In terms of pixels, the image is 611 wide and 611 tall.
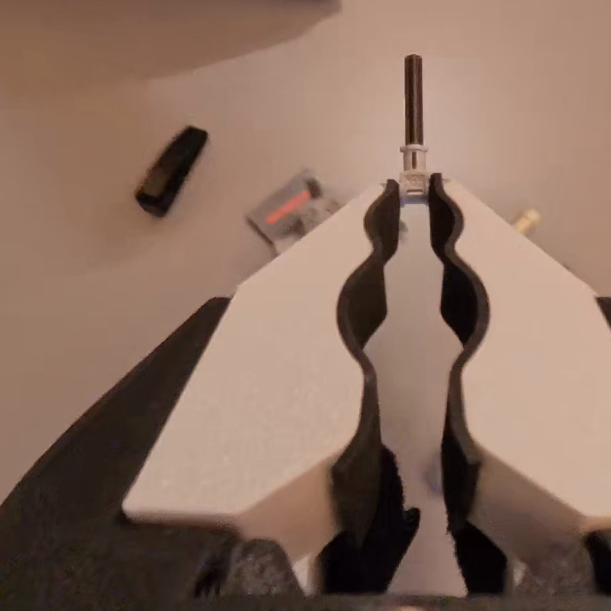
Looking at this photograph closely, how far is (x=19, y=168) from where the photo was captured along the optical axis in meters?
0.25

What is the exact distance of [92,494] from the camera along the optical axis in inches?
2.90

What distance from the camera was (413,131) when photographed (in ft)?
0.47

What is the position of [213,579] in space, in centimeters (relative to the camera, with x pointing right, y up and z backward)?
(-0.8, -2.7, -6.6)

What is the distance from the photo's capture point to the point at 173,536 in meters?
0.07

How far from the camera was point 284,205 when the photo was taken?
231mm

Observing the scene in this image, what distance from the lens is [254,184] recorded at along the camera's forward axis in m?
0.24

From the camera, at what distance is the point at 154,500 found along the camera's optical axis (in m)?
0.07

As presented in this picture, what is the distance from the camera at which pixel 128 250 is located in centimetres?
23.5

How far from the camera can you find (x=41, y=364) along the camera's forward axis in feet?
0.74
